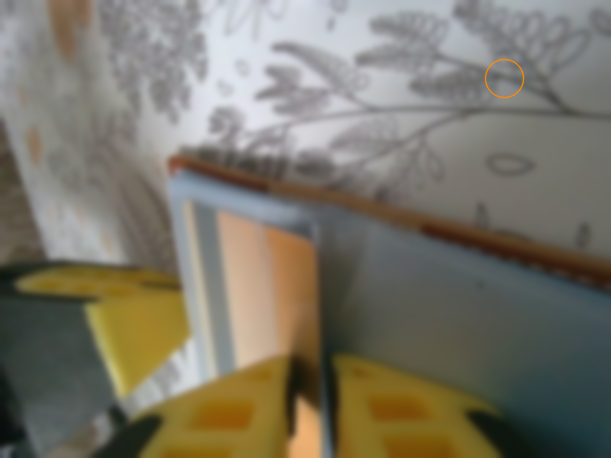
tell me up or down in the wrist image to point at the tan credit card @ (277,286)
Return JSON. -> {"answer": "up"}
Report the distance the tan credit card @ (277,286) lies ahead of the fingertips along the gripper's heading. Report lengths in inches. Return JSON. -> {"answer_in": 0.4}
